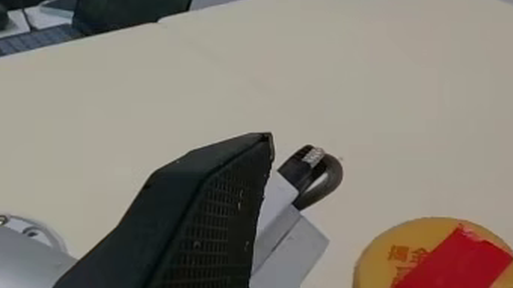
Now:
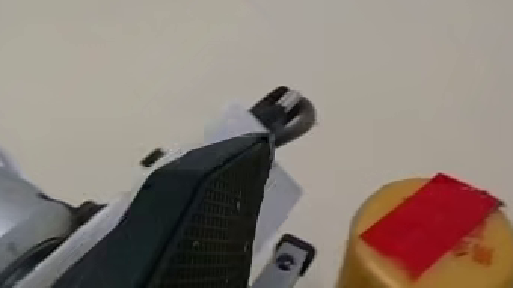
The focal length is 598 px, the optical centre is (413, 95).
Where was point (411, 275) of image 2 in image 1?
moved
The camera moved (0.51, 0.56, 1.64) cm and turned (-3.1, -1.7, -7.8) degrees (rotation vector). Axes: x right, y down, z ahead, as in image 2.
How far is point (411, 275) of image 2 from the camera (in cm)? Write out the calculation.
Same point in image 1: it moved, so can't triangulate
Depth by eye ≈ 8.5 cm
